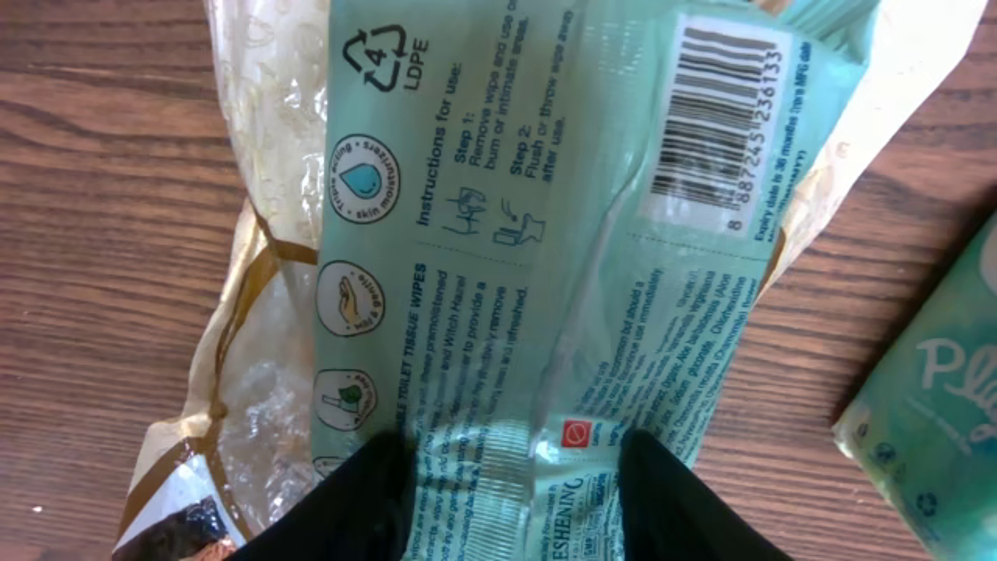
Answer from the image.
Measured along the approach axis, the fingertips are short of the teal tissue packet at x=935, y=421 by 1.1 cm.
The barcode at x=725, y=125 lies at roughly 7.5 cm from the camera.
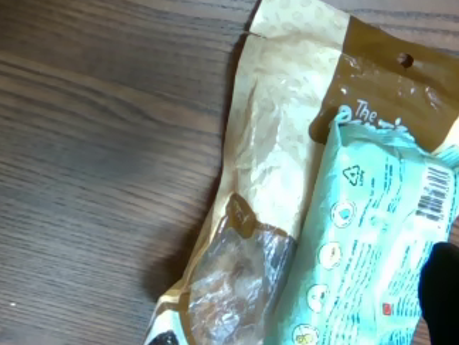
Measured along the approach axis, the fingertips are short of the tan snack bag at x=289, y=118 by 11.7 cm.
